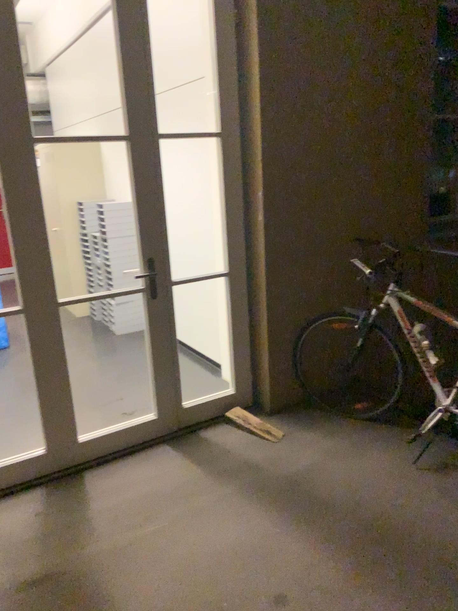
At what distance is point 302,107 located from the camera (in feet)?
9.52

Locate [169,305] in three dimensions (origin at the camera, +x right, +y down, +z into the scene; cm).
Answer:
(-33, 4, 287)

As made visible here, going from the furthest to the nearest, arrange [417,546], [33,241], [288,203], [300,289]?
[300,289]
[288,203]
[33,241]
[417,546]

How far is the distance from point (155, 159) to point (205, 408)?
1499 millimetres

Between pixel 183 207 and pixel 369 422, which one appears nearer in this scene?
pixel 369 422

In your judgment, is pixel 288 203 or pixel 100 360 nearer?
pixel 288 203

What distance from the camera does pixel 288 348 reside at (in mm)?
3199

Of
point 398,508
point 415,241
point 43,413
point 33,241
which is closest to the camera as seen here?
point 398,508

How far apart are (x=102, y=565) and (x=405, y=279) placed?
2.57 meters

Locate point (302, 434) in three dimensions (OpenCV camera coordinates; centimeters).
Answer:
(43, 78, 294)

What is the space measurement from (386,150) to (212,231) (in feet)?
4.23

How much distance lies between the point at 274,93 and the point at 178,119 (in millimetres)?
1325

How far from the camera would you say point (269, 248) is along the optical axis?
2967mm

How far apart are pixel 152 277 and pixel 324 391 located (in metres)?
1.38

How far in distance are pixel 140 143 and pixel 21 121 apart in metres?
0.56

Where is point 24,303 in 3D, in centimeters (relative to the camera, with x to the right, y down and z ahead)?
(-99, 2, 246)

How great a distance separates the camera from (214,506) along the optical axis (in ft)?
7.77

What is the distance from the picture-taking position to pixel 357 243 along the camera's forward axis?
10.9ft

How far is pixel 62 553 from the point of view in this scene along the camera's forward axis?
2.13 metres

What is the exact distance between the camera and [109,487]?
2.57 m

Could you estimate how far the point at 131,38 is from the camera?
96.3 inches

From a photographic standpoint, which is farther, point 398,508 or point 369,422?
point 369,422

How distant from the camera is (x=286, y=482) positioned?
8.22ft
